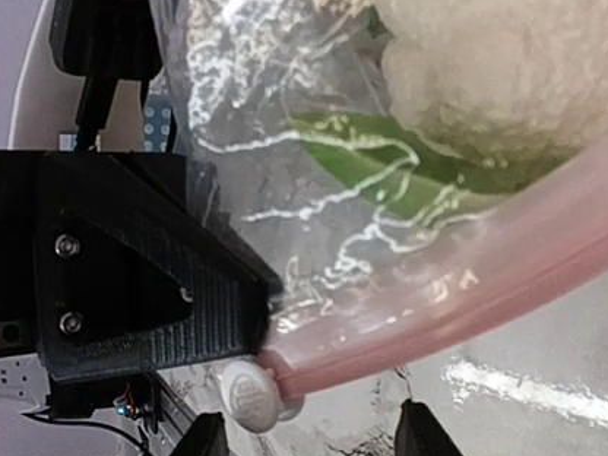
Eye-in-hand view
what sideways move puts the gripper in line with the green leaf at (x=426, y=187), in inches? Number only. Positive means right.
+0.7
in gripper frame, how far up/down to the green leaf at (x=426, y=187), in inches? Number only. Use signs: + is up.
+2.1
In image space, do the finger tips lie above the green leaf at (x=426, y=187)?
no
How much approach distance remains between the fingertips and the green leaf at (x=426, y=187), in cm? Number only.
0.5
